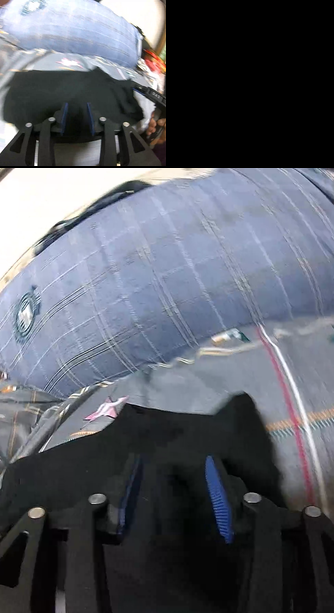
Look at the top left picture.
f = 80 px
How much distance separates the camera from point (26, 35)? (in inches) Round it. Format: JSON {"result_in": 11}
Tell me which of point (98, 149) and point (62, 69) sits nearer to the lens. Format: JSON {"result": "point (98, 149)"}
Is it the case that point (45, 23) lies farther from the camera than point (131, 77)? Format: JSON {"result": false}
